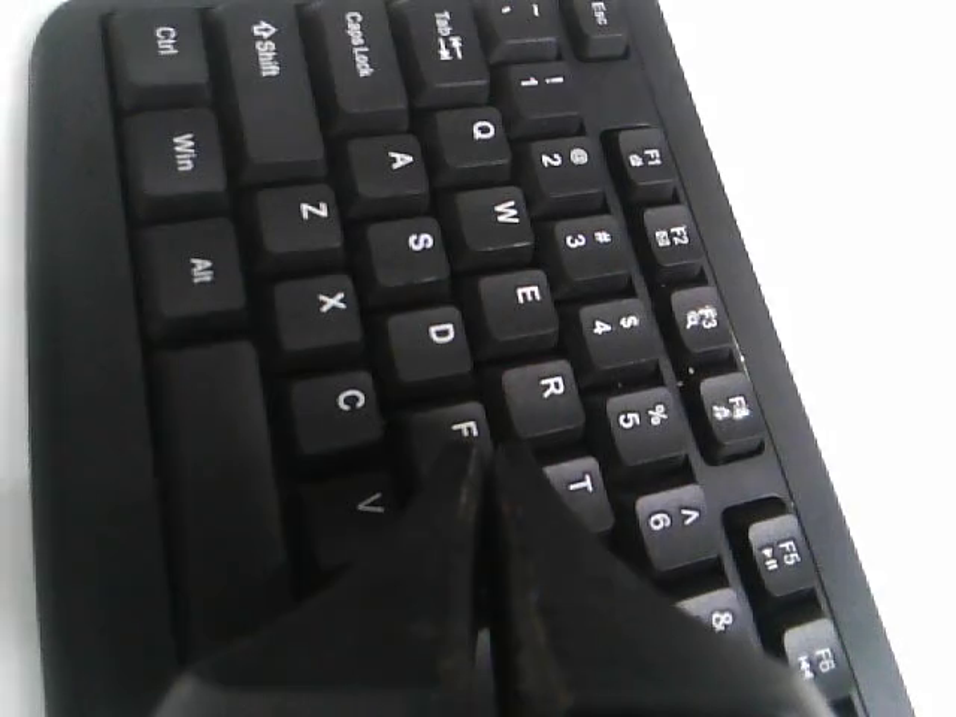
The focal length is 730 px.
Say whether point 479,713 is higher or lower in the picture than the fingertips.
Lower

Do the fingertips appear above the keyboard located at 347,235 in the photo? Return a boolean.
False

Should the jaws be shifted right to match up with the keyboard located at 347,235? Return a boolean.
False

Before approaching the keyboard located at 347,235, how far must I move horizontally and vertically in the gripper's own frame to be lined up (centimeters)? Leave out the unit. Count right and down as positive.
-2.7, -4.0

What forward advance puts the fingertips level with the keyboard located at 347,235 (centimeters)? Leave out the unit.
4.1

